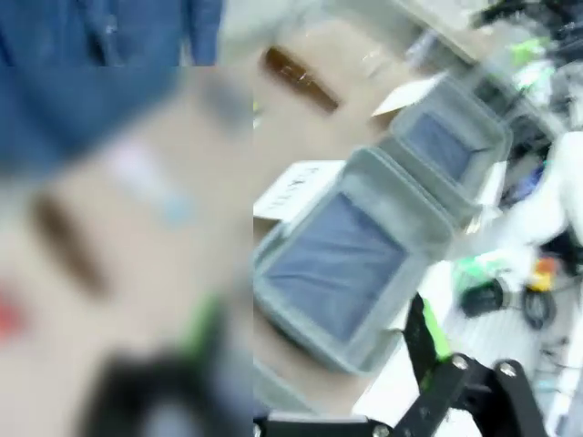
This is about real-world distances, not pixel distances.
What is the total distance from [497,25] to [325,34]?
1564mm

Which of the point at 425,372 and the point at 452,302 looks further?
the point at 452,302

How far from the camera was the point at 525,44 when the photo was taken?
150.4cm

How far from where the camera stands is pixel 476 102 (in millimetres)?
631

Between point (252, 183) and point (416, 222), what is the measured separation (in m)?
0.283

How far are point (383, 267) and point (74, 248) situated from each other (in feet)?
1.627

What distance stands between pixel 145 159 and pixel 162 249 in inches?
6.46

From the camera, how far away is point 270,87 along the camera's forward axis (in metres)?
0.633

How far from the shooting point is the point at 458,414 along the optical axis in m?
0.600

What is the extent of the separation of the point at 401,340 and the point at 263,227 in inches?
10.47

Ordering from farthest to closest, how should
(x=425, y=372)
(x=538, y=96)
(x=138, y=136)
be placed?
(x=538, y=96)
(x=138, y=136)
(x=425, y=372)

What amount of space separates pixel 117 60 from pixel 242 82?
257mm

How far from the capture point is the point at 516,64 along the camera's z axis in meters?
1.355

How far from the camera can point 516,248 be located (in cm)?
65.8

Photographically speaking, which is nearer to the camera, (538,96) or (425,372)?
(425,372)

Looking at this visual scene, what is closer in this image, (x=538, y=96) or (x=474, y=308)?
(x=474, y=308)

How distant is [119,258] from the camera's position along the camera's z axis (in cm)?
44.3

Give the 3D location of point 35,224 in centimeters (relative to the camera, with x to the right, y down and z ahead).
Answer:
(-41.5, 0.2, 42.4)

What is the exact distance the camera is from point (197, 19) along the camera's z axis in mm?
581

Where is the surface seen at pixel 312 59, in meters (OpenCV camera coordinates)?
(0.049, -0.376, 0.696)

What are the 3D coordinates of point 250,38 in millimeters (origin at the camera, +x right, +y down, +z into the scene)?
(-277, -1227, 1953)

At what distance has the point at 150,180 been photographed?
50.1cm

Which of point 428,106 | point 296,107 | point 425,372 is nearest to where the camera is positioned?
point 425,372
